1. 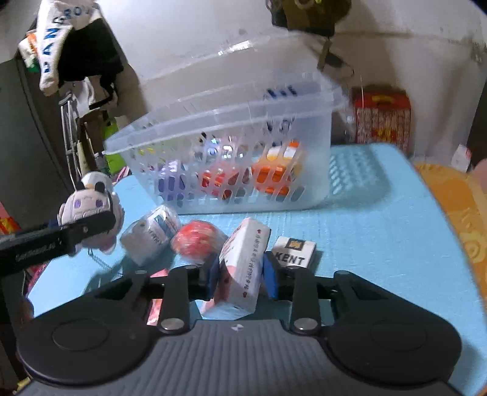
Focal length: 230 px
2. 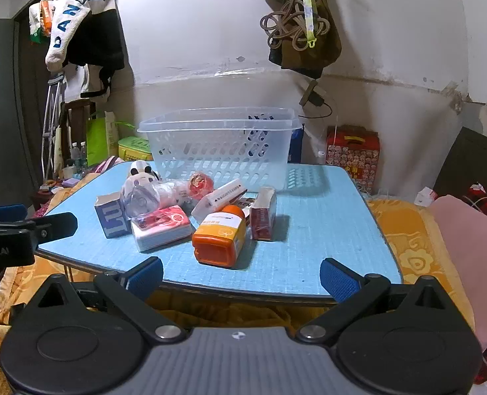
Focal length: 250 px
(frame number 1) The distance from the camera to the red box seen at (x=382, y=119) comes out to 77.7 centimetres.
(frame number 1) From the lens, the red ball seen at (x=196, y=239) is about 19.9 centimetres away.
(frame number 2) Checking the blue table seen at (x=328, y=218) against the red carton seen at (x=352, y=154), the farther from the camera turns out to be the red carton.
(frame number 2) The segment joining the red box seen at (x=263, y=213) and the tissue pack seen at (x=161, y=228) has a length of 12.6 centimetres.
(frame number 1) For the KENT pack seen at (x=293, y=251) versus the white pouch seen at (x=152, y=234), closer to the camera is the KENT pack.
